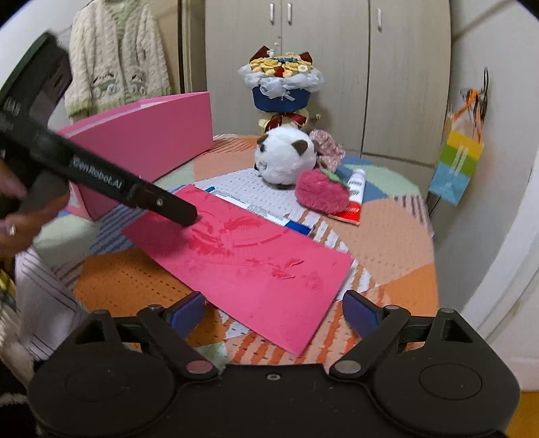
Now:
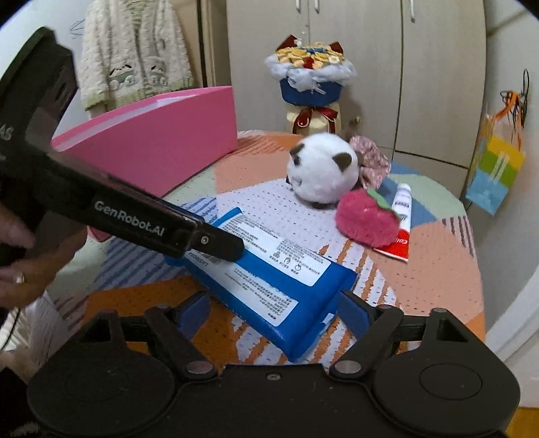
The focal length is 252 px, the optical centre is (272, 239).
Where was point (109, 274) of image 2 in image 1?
[102, 242]
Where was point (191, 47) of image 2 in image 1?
[170, 57]
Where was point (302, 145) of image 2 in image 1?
[267, 135]
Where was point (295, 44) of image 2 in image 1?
[267, 55]
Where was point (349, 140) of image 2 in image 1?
[308, 133]
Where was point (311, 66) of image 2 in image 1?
[281, 75]
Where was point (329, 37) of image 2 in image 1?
[300, 47]
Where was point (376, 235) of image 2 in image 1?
[328, 202]
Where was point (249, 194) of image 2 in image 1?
[223, 180]
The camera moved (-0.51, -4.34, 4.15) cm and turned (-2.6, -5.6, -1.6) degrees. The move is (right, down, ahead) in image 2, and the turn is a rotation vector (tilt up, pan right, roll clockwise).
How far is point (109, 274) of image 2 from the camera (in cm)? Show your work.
Match in image 1: (102, 242)
Lens distortion: too large to triangulate
Depth by eye ~ 19.5 cm
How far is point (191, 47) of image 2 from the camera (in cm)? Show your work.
Match in image 1: (170, 57)
Lens distortion: too large to triangulate
Depth by eye ~ 94.9 cm
